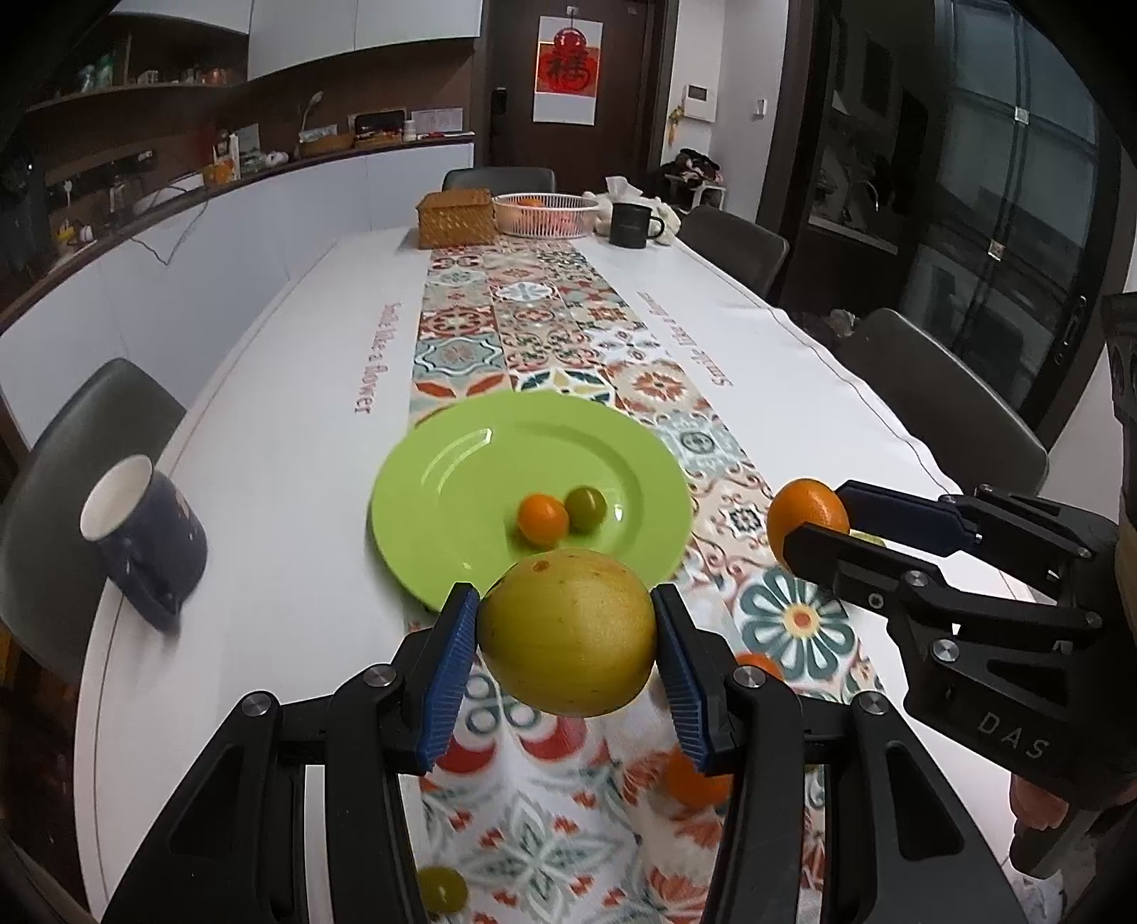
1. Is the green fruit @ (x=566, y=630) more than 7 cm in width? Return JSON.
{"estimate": false}
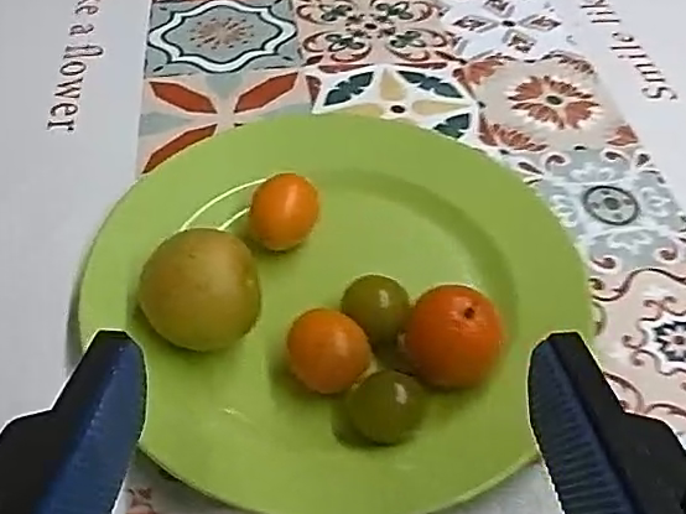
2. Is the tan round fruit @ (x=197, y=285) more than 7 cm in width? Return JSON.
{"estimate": false}
